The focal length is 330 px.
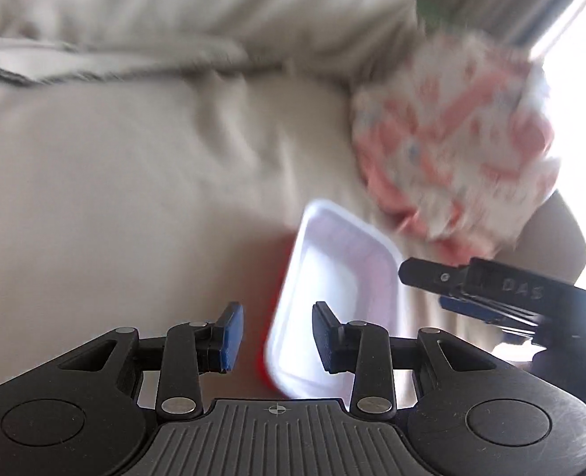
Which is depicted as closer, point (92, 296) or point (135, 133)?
point (92, 296)

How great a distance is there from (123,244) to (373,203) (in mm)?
297

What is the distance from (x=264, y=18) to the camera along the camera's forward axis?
420mm

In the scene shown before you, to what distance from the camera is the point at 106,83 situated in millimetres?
283

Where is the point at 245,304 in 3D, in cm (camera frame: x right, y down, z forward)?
(-3.4, 4.9, 23.6)

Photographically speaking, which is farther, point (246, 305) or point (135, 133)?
point (135, 133)

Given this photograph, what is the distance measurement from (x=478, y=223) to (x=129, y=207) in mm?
447

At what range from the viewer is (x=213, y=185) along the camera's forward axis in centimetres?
28.2

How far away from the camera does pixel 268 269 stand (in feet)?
0.87

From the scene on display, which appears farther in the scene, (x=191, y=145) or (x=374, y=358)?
(x=191, y=145)

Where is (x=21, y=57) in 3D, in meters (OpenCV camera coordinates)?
(-0.276, -0.184, 0.215)

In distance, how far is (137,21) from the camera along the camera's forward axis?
1.075 feet

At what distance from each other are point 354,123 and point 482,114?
0.22 meters

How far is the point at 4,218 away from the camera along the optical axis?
166 mm

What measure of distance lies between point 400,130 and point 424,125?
3.58 inches

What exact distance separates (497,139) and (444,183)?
145mm

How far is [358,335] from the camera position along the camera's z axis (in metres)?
0.10

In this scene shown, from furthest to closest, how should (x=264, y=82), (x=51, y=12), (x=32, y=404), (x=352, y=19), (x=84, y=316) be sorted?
(x=352, y=19) → (x=264, y=82) → (x=51, y=12) → (x=84, y=316) → (x=32, y=404)

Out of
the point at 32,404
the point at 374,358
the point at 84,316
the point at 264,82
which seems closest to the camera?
the point at 32,404

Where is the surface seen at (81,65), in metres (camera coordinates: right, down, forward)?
(-0.229, -0.188, 0.273)

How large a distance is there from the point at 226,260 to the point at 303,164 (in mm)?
166

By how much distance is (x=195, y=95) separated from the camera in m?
0.34

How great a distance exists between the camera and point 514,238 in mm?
465
